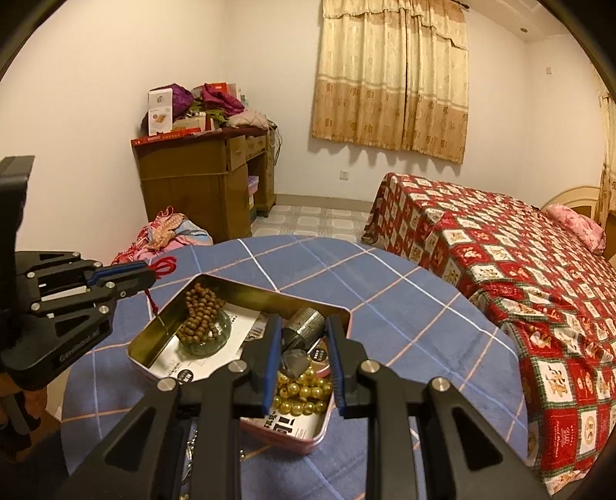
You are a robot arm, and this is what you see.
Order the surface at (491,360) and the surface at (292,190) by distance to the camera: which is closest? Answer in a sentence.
The nearer one is the surface at (491,360).
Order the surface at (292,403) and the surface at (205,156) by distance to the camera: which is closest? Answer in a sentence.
The nearer one is the surface at (292,403).
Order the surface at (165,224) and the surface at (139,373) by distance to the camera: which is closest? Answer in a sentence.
The nearer one is the surface at (139,373).
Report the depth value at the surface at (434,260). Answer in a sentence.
Its depth is about 633 mm.
